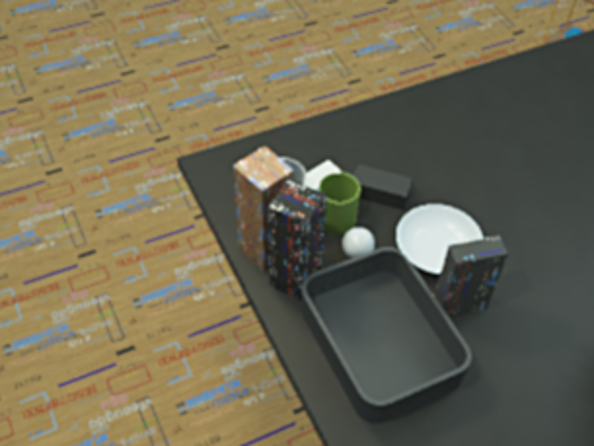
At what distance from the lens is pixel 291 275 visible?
1.308 m

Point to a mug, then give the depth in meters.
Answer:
(339, 191), 1.461 meters

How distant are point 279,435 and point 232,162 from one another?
85.0 centimetres

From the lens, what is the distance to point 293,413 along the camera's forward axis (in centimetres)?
209.3

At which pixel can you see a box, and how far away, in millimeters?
(470, 275), 1242 millimeters

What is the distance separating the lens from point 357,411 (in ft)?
3.973

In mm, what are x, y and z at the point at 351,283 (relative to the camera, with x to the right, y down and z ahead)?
(97, 107, 1372)

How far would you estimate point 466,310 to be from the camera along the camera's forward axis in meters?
1.329

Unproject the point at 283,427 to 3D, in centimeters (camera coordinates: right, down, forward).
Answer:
(-3.6, 55.0, 206.7)

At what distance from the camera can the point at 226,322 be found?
227.4cm

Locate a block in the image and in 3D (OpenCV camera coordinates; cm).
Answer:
(382, 187), at (16.1, -6.5, 146.3)

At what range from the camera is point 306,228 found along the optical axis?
1.193 metres

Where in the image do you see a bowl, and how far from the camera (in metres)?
(433, 234), 1.444 metres

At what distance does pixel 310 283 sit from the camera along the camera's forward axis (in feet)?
4.300

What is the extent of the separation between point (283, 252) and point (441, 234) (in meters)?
0.340

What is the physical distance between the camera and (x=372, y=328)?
131.4 cm

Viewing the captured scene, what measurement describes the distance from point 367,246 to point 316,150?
0.292 metres
